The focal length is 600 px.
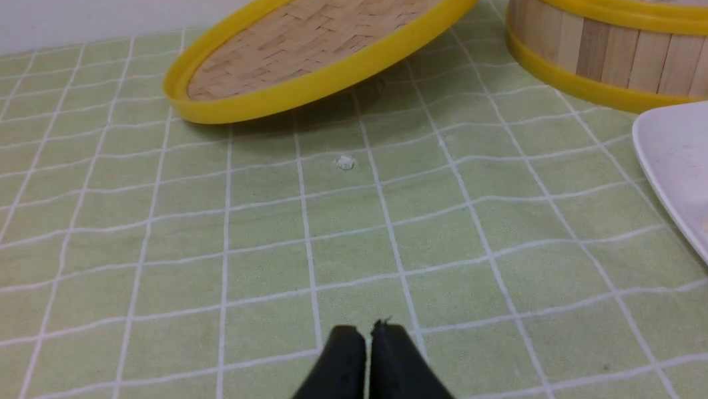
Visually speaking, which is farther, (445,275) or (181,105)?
(181,105)

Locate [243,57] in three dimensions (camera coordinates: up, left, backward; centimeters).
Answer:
(12.1, 9.5, -52.2)

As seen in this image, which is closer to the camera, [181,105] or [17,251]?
[17,251]

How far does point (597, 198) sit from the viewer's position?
13.70 inches

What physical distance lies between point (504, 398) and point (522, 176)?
155 millimetres

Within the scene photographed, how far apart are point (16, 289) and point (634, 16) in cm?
39.9

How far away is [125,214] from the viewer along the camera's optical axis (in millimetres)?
385

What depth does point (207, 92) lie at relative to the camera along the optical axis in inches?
18.47

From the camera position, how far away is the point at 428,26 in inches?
14.52

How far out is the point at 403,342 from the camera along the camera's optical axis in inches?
4.12

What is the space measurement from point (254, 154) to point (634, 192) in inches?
9.56

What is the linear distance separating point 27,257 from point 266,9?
0.317m

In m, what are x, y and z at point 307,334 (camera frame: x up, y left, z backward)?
(-0.067, 0.023, -0.296)

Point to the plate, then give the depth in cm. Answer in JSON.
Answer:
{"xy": [692, 152], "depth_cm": 35.4}

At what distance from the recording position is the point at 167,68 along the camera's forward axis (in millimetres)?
536

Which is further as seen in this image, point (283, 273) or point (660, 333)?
point (283, 273)

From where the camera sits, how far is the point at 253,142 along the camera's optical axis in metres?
0.432

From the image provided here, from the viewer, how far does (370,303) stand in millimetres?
307
